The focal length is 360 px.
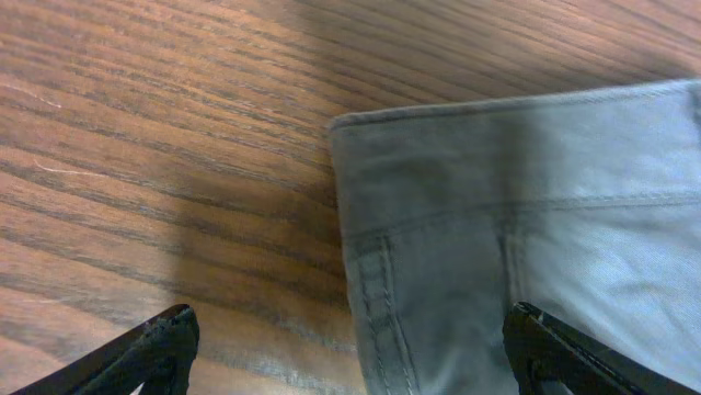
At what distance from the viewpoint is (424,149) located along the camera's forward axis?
13.5 centimetres

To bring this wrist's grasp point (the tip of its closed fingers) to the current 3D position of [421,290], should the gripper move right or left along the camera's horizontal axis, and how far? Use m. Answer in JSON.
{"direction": "right", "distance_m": 0.025}

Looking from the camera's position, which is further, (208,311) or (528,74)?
(528,74)

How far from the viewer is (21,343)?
108 mm

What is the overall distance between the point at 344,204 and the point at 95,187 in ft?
0.273

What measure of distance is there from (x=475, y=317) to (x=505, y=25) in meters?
0.120

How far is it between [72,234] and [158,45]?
0.231 feet

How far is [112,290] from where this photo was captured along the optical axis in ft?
0.373

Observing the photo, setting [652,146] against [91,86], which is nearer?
[91,86]

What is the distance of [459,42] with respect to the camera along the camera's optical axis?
0.146 metres

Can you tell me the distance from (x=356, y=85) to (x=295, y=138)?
0.104ft

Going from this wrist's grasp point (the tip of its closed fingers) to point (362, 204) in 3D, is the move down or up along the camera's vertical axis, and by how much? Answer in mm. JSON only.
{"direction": "up", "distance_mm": 31}

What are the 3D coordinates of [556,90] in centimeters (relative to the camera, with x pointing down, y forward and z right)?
(-4.6, 15.1, 8.7)

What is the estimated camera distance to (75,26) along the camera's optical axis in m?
0.122

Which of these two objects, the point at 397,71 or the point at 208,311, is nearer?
the point at 208,311

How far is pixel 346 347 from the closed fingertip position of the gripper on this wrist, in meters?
0.033

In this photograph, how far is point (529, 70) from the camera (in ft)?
0.491

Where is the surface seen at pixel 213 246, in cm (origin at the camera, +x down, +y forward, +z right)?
(1.6, 12.0, -4.8)

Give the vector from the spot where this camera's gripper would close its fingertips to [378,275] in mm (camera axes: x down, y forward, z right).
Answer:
(-6, 32, 10)

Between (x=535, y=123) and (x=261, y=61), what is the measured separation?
0.109 meters

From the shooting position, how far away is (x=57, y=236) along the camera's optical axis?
0.371 ft

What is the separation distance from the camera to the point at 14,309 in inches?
4.27

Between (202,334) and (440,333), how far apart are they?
0.269ft

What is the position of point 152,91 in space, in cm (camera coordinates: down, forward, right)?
(-3.7, 12.3, -7.0)

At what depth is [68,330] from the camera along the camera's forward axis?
0.110 meters
